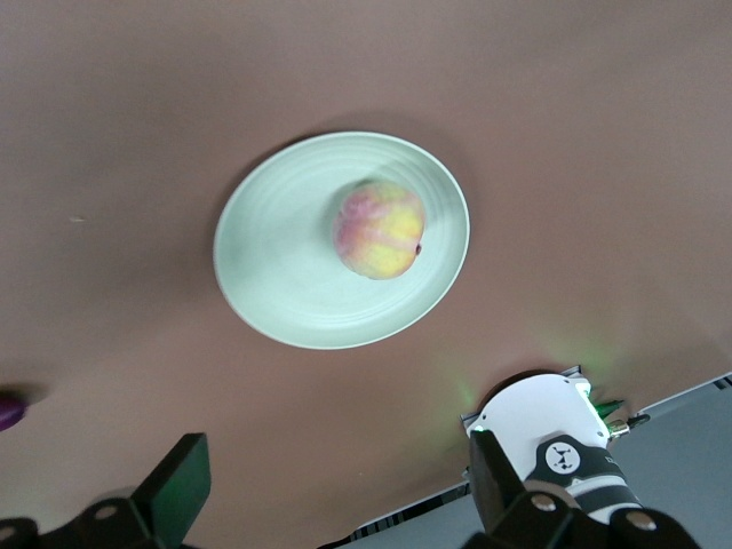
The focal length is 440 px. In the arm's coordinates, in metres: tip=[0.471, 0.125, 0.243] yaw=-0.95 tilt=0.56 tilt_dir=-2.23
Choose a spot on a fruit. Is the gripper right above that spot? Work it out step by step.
Fruit: pixel (380, 222)
Going straight down, the gripper lands at: (297, 171)
Offset right in the image ≈ 0.055 m
Offset up in the image ≈ -0.020 m
Image right, in the arm's axes = (cos(yaw), sin(yaw)) = (cos(-0.95), sin(-0.95)) = (0.582, -0.813)
Image up, in the arm's axes = (-sin(yaw), cos(yaw)) = (0.813, 0.582)
Move = offset right × image right + offset up × image up = 0.055 × (0.582, -0.813) + (-0.020) × (0.813, 0.582) = (0.016, -0.056) m
Target = tip + move = (0.471, 0.125) + (0.016, -0.056) = (0.487, 0.069) m
Length of the move = √(0.016² + (-0.056)²) = 0.058 m
Lined up (within 0.02 m)? 0.058 ≥ 0.02, so no
